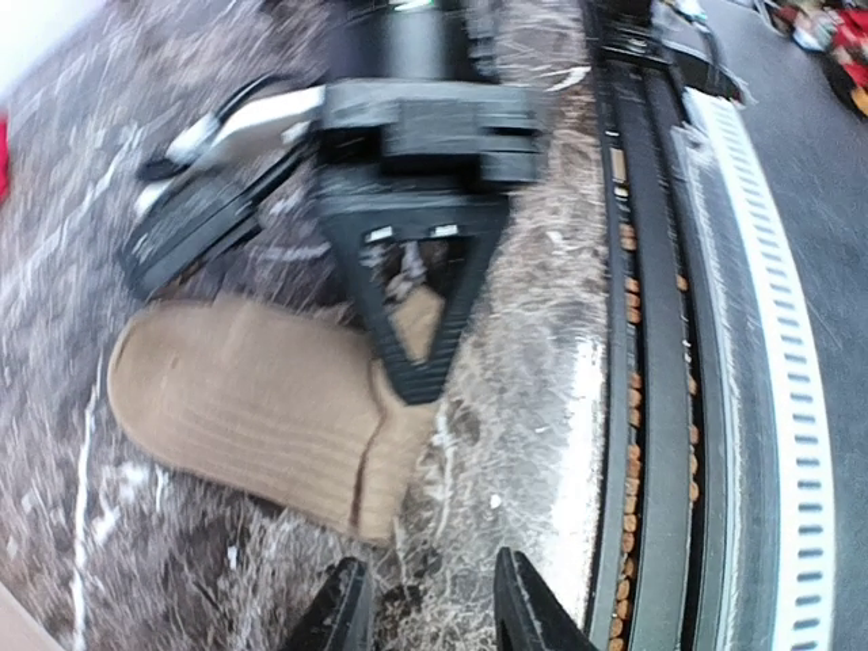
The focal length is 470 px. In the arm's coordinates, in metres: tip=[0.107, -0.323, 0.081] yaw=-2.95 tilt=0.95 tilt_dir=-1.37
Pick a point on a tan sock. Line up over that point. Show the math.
Tan sock: at (273, 403)
Spot straight below the gripper: (434, 572)
Error right in the picture: about -0.062 m
Error up in the picture: about 0.063 m
Picture right, in the arm's axes = (cos(yaw), sin(yaw)) = (cos(-2.95), sin(-2.95)) = (-0.982, -0.190)
Picture up, in the arm's axes = (-sin(yaw), cos(yaw)) = (0.190, -0.982)
Move = error right * picture right + error up * picture up = -0.062 * (-0.982, -0.190) + 0.063 * (0.190, -0.982) = (0.073, -0.050) m
Target = tip + move = (0.107, -0.323) + (0.073, -0.050) = (0.180, -0.373) m
Distance to move = sqrt(0.073^2 + (-0.050)^2) = 0.088 m
Lined up to begin with (within 0.02 m)? 0.088 >= 0.02, so no
